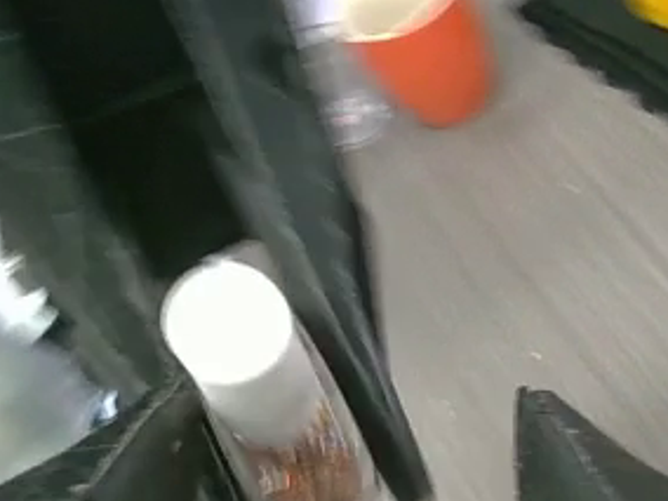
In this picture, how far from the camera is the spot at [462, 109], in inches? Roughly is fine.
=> 24
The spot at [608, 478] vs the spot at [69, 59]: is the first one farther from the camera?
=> No
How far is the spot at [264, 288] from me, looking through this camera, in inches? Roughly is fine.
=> 5
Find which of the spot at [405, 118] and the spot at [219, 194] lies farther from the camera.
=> spot at [405, 118]
